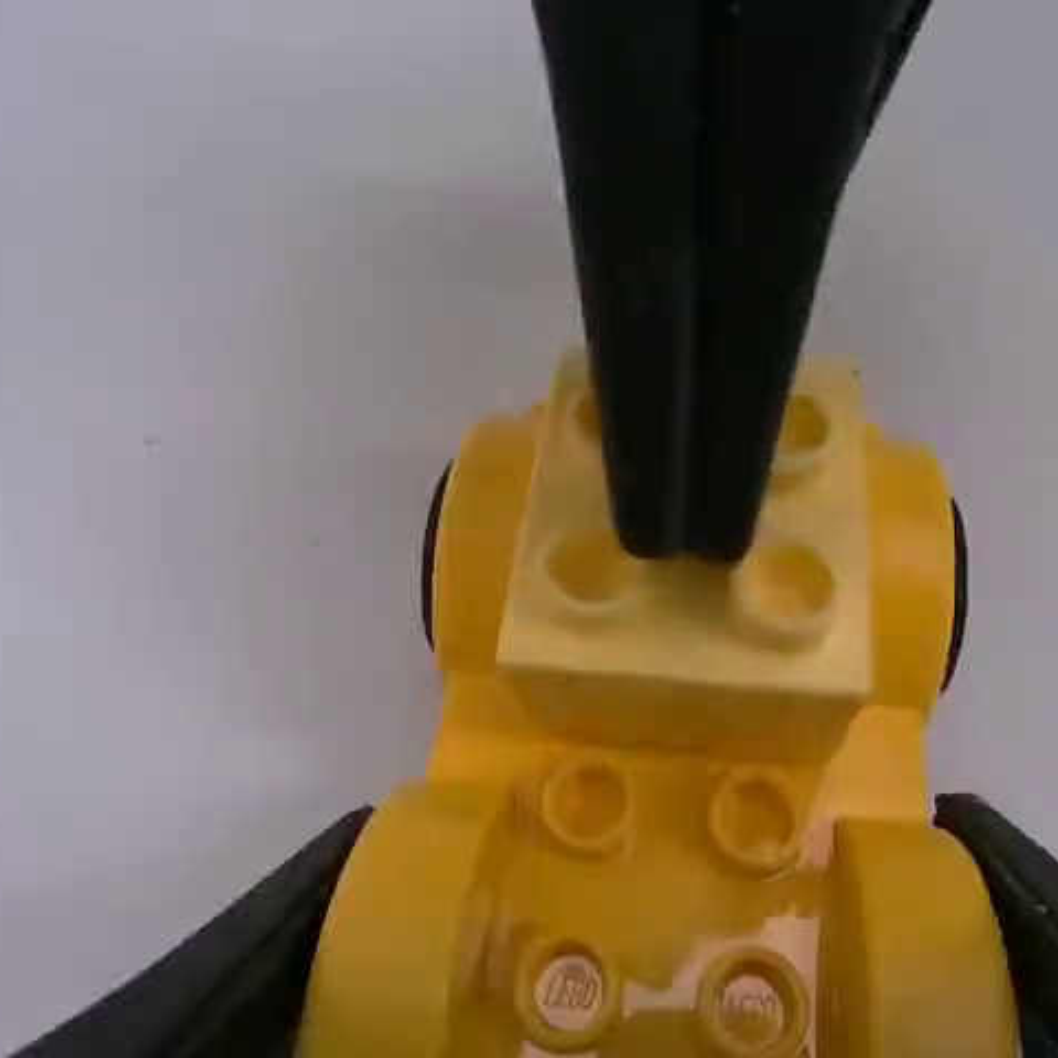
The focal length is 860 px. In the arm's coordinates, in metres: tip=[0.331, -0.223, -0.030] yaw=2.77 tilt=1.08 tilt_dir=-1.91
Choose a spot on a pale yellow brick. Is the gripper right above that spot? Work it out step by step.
Pale yellow brick: at (682, 675)
Where the gripper would land: (660, 849)
Error right in the image ≈ 0.005 m
Error up in the image ≈ 0.005 m
Image right, in the arm's axes = (cos(yaw), sin(yaw)) = (cos(2.77), sin(2.77)) = (-0.932, 0.363)
Image up, in the arm's axes = (-sin(yaw), cos(yaw)) = (-0.363, -0.932)
Move = error right × image right + error up × image up = 0.005 × (-0.932, 0.363) + 0.005 × (-0.363, -0.932) = (-0.006, -0.003) m
New position = tip + move = (0.331, -0.223) + (-0.006, -0.003) = (0.325, -0.226) m
Length of the move = √((-0.006)² + (-0.003)²) = 0.007 m
Lined up (within 0.02 m)? 0.007 < 0.02, so yes
